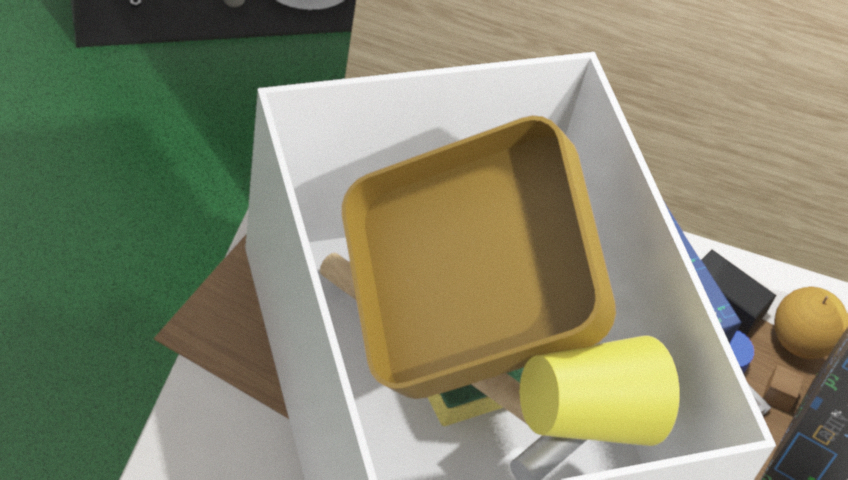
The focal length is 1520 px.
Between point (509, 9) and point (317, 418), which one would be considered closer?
point (317, 418)

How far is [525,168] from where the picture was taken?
1261 mm

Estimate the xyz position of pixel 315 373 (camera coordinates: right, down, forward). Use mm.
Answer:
(-84, 104, 1179)

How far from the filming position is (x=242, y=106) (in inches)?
96.56

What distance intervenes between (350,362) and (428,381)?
175 millimetres

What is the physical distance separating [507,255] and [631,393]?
0.158 metres

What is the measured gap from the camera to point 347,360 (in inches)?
53.57

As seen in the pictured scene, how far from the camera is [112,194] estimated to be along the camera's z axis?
90.87 inches

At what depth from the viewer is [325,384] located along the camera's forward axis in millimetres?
1147

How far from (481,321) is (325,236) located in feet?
0.831

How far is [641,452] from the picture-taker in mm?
1338

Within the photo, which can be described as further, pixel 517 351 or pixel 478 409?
pixel 478 409

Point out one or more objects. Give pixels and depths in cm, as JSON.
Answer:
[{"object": "cup", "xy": [603, 392], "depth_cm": 116.1}]

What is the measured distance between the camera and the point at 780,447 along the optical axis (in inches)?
51.84

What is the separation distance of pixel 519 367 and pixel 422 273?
0.123 meters

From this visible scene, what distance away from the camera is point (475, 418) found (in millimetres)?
1343

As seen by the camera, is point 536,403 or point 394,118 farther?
point 394,118

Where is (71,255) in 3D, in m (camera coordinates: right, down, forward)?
(-0.517, 0.023, 2.230)
